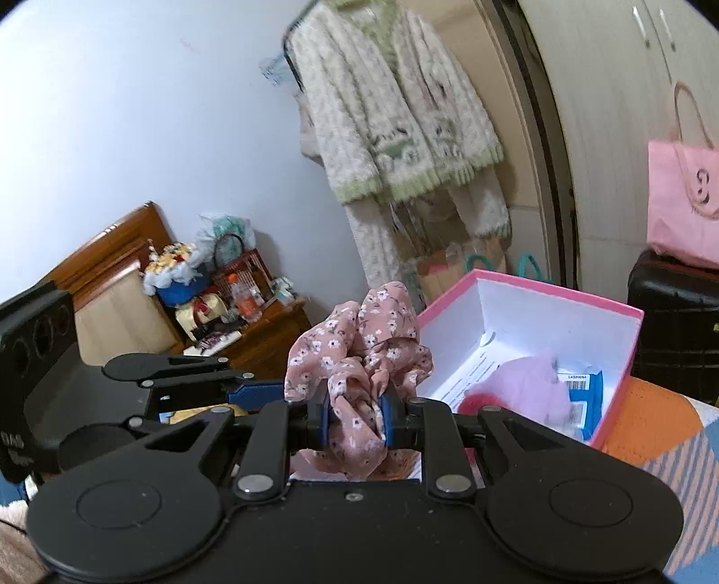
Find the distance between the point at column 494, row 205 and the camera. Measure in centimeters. 106.6 centimeters
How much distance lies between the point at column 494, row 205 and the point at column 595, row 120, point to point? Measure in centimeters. 51.4 centimeters
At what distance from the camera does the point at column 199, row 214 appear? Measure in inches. 47.7 inches
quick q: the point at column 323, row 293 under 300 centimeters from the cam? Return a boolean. true
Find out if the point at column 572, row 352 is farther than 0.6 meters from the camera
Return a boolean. false
